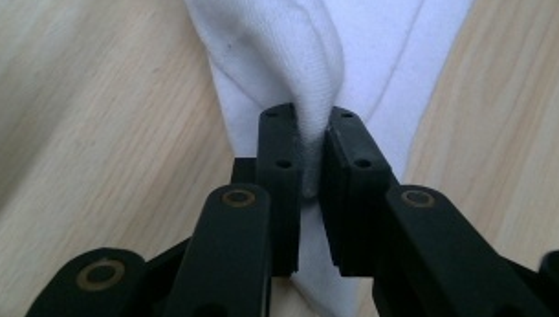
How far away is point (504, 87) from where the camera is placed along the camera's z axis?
14.1cm

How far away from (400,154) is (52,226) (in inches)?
3.80

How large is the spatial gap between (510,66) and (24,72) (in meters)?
0.15

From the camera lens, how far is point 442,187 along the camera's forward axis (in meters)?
0.13

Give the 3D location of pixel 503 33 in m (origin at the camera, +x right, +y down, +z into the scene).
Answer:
(0.082, -0.046, 0.142)

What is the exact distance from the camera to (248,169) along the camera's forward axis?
87mm

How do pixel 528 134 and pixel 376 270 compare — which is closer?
pixel 376 270

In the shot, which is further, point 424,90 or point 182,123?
point 424,90

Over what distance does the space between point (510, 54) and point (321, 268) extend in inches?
4.18

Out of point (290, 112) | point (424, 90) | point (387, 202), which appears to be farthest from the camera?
point (424, 90)

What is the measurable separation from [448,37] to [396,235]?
0.310 ft

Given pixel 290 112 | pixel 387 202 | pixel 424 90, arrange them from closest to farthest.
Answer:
pixel 387 202, pixel 290 112, pixel 424 90

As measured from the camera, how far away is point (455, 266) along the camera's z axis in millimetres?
57

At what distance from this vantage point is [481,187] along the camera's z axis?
13.4 cm

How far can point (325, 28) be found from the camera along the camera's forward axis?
106mm

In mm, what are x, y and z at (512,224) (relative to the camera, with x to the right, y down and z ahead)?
(80, 22, 137)

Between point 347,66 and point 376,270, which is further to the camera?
point 347,66

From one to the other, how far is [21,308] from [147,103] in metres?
0.06

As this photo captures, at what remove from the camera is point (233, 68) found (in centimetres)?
9.9

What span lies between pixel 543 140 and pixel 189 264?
5.55 inches

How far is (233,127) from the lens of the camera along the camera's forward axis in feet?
0.35

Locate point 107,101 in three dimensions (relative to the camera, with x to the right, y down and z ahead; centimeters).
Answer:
(-4.6, -1.5, 10.5)

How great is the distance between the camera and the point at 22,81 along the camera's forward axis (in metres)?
0.10
